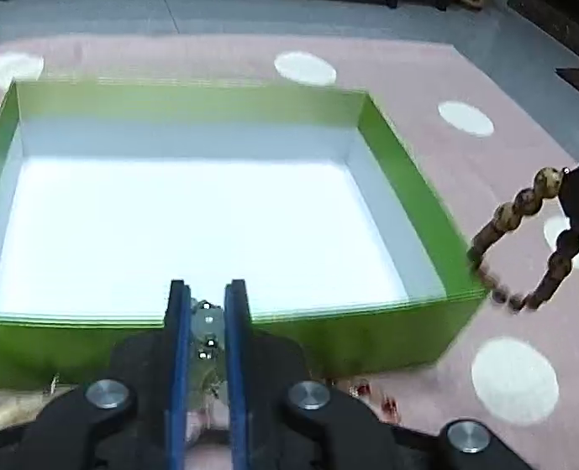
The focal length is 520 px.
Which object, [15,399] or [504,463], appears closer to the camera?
[504,463]

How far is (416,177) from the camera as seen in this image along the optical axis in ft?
1.114

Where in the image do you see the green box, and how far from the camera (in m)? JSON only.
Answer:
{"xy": [92, 348], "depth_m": 0.220}

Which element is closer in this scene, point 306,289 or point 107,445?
point 107,445

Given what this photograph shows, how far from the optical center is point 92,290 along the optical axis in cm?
30.0

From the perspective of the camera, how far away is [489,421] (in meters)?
0.295

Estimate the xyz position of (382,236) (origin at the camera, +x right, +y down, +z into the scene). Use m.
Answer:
(0.071, 0.002, 0.387)

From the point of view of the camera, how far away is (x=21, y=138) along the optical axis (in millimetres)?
349

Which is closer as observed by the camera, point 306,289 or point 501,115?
point 306,289

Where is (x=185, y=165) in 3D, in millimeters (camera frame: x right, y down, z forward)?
(-82, -55, 400)

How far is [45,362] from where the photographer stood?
22.2cm

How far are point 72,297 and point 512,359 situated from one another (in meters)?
0.295

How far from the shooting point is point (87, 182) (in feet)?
1.189

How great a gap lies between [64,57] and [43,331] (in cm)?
37.9

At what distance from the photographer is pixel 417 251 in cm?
34.3

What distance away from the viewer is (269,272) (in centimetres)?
34.5

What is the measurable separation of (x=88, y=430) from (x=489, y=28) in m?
2.666

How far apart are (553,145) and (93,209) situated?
1.737 ft
